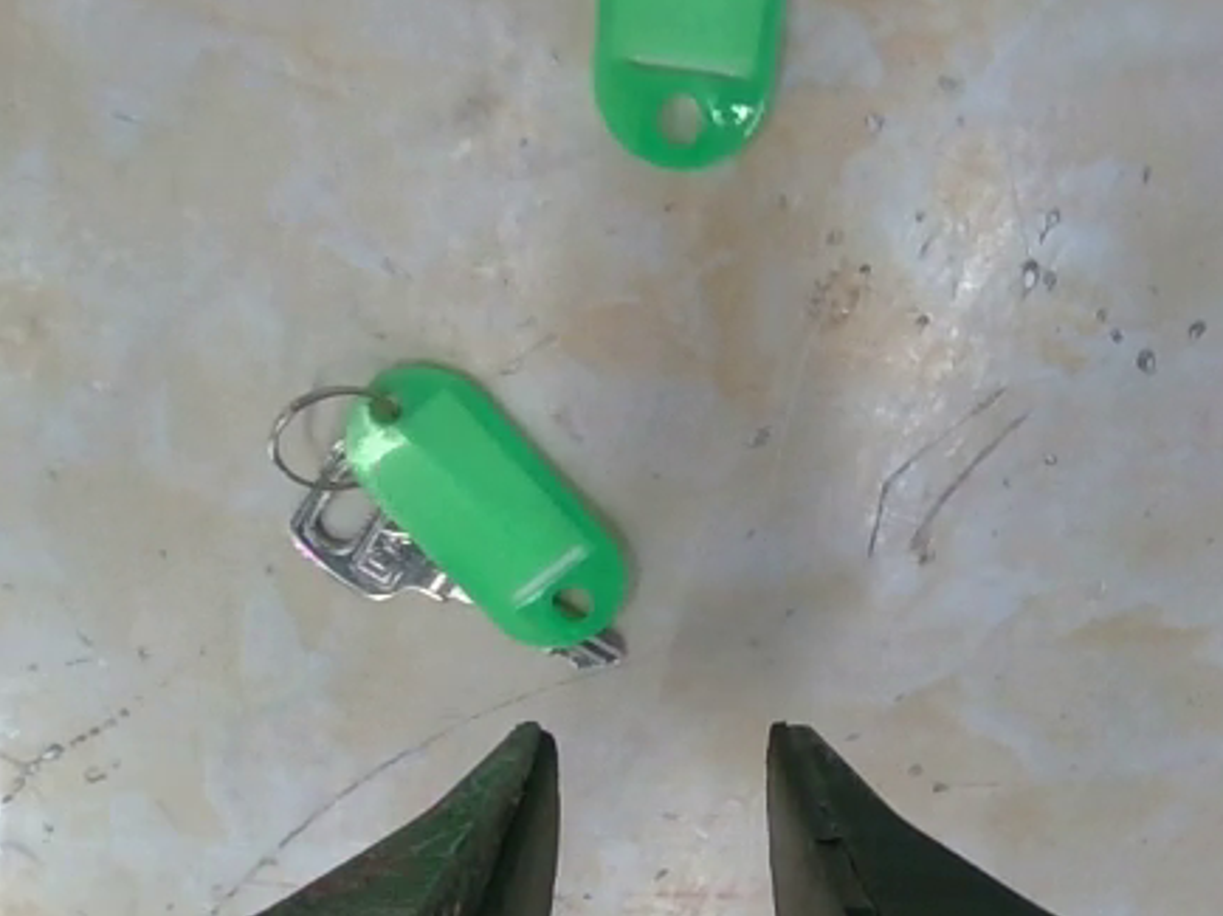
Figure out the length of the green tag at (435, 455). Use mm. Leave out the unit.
48
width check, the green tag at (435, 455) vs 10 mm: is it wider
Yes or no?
Yes
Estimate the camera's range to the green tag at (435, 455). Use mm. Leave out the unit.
156
